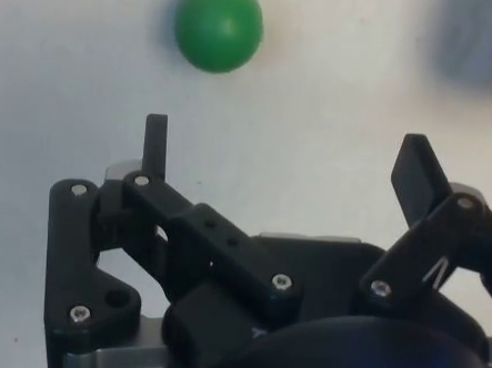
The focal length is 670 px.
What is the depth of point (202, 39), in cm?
31.1
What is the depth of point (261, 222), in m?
0.436
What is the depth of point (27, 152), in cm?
40.3
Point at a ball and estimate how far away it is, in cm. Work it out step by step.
Position in the image: (219, 17)
Opposite edges: (174, 24), (261, 24)
Span in pixels = 261 - 174 = 87 px
Physical span: about 4.0 cm
Distance = focal length * physical span / span in pixels = 670 * 4.0 / 87 = 30.8 cm
